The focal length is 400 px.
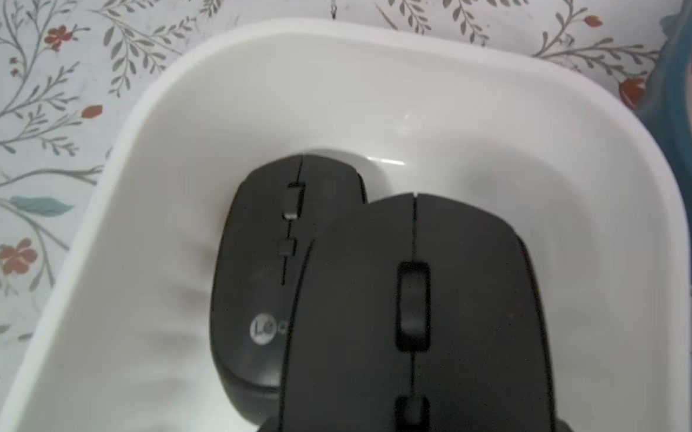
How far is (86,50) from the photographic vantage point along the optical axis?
0.754 feet

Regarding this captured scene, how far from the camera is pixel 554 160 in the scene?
0.484 feet

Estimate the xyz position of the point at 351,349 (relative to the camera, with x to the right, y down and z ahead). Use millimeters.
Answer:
(2, 25, 81)

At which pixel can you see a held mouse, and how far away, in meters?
[413,302], 0.082 meters

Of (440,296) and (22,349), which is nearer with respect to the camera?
(440,296)

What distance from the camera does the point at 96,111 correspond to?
21.9cm

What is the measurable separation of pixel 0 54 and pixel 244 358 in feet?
0.673

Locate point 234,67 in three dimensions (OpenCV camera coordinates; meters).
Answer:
(-0.036, -0.048, 0.146)

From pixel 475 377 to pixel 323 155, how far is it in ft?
0.450

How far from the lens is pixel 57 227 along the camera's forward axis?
205mm

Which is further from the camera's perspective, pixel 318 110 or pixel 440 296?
pixel 318 110

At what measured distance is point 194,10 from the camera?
0.229 m

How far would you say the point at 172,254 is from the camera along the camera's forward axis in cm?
15.5

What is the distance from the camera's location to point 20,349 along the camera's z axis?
19.2cm

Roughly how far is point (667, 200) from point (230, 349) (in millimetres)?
148

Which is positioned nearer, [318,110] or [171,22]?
[318,110]

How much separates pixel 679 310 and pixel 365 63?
0.125 m

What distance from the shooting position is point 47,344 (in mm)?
120
